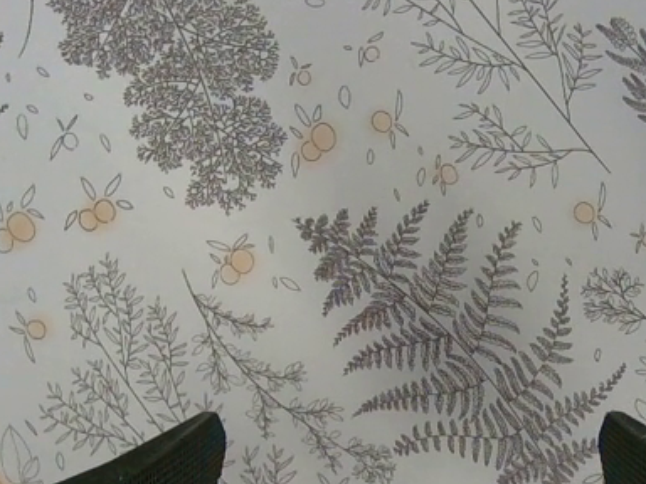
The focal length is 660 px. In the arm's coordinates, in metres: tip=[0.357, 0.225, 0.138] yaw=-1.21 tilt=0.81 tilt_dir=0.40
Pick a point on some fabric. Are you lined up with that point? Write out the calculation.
Fabric: at (409, 200)
Spot straight below the gripper: (425, 371)
Gap right in the image ≈ -0.007 m
Gap up in the image ≈ 0.069 m
Image right, in the arm's axes = (cos(yaw), sin(yaw)) = (cos(-1.21), sin(-1.21)) = (0.353, -0.936)
Image up, in the arm's axes = (-sin(yaw), cos(yaw)) = (0.936, 0.353)
Move = gap right * image right + gap up * image up = -0.007 * (0.353, -0.936) + 0.069 * (0.936, 0.353) = (0.062, 0.031) m
New position = tip + move = (0.357, 0.225) + (0.062, 0.031) = (0.419, 0.256) m
Length of the move = sqrt(0.062^2 + 0.031^2) = 0.069 m
Lined up (within 0.02 m)? 0.069 >= 0.02, so no
